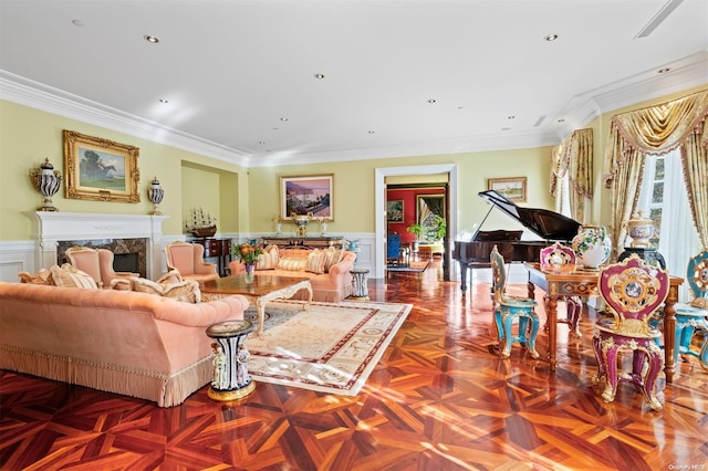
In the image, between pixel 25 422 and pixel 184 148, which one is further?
pixel 184 148

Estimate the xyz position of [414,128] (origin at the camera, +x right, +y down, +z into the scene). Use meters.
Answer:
(1.14, -2.02, 6.29)

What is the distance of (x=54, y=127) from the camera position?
4.72 meters

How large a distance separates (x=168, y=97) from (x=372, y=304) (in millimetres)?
4188

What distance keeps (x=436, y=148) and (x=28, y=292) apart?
22.8ft

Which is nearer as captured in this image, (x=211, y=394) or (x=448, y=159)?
(x=211, y=394)

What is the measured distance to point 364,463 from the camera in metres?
1.74

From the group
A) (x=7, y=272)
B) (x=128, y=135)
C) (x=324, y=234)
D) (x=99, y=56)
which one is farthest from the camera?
(x=324, y=234)

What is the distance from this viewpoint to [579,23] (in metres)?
2.96

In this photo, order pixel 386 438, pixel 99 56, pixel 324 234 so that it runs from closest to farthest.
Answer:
pixel 386 438 < pixel 99 56 < pixel 324 234

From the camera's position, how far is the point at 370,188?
798 cm

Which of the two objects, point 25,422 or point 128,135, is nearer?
point 25,422

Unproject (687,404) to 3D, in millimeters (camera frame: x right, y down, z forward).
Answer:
(2327, 1177, 2320)

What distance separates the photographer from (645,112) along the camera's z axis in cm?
405

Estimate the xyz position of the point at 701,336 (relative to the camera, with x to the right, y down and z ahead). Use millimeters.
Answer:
(3752, 1092, 3586)

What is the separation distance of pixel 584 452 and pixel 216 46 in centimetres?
433

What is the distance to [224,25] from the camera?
2.99 meters

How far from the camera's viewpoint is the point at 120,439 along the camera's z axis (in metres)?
1.97

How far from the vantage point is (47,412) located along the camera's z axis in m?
2.25

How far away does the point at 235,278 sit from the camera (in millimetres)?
4715

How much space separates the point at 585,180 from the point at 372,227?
430 centimetres

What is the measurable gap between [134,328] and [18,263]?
3593 mm

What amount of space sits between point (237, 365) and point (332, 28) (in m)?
2.98
